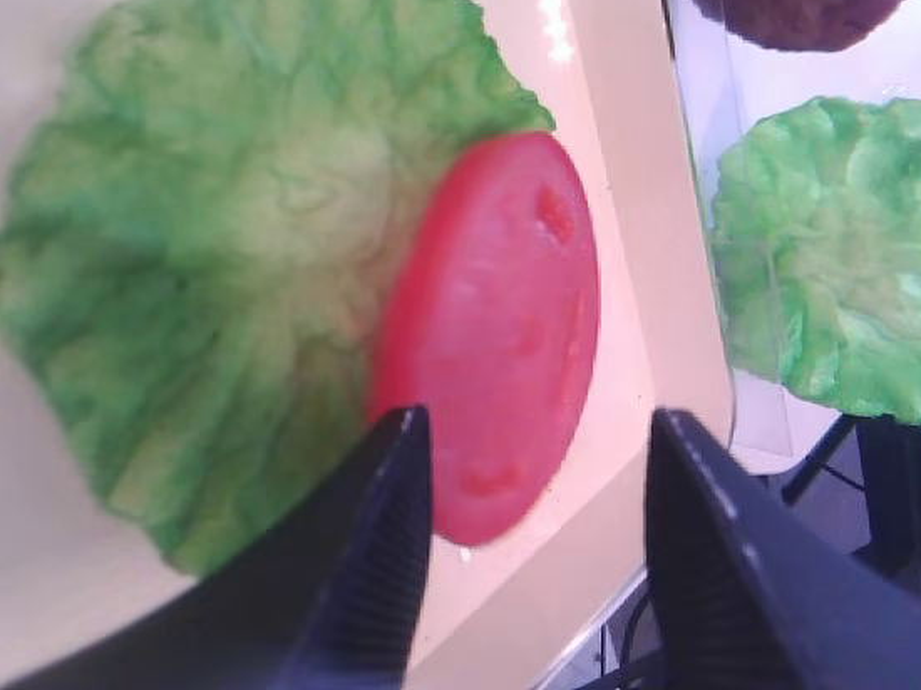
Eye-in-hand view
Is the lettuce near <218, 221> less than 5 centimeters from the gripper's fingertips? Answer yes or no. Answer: no
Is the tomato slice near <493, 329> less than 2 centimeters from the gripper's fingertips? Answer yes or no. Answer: no
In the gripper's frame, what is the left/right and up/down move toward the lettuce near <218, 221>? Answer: left 5.4 centimeters, up 2.4 centimeters
